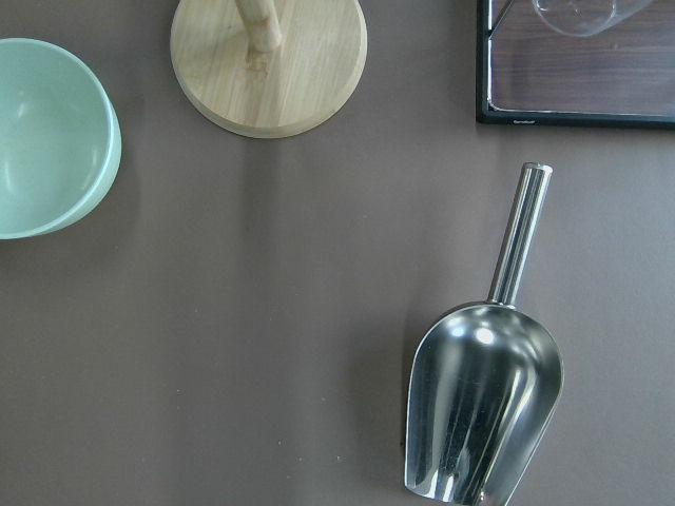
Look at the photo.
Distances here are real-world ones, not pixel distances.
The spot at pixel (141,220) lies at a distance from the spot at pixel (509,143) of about 11 inches.
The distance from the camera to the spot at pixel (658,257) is 14 inches.
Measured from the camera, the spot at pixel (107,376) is 14 inches away.
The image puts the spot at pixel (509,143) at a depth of 15 inches.
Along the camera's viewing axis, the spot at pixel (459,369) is 13 inches out.
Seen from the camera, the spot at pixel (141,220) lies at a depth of 14 inches.
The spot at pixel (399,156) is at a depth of 15 inches.
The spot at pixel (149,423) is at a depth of 14 inches.
